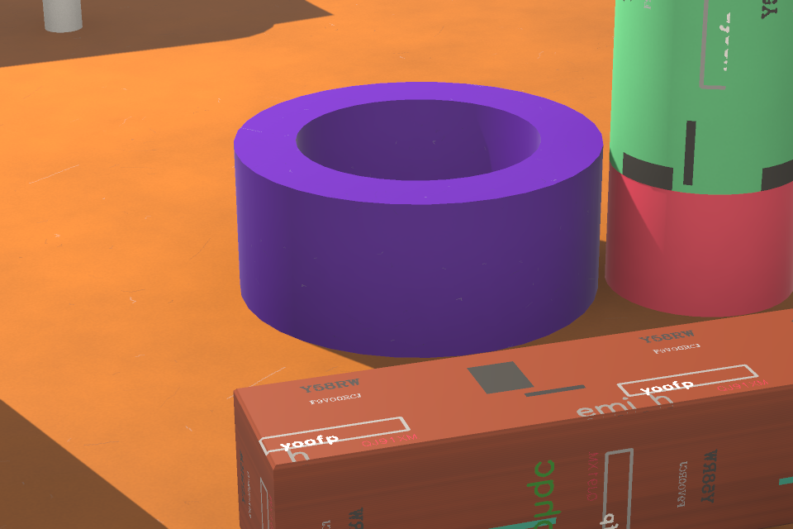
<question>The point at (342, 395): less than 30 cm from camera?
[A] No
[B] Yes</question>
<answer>[A] No</answer>
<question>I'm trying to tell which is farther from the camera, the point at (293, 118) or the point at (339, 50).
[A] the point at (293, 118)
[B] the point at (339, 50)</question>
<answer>[B] the point at (339, 50)</answer>
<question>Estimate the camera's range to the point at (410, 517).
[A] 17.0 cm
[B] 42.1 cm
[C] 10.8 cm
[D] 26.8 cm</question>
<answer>[B] 42.1 cm</answer>
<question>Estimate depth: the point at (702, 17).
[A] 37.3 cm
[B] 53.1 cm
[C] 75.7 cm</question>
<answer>[B] 53.1 cm</answer>
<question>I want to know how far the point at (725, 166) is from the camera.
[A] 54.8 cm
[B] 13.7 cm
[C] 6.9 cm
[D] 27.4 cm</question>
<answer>[A] 54.8 cm</answer>
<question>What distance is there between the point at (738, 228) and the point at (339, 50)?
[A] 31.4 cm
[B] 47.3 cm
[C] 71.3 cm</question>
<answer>[A] 31.4 cm</answer>
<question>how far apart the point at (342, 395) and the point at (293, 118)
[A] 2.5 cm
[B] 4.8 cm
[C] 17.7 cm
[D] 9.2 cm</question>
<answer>[C] 17.7 cm</answer>
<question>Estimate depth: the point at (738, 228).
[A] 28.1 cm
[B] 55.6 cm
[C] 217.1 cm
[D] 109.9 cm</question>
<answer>[B] 55.6 cm</answer>
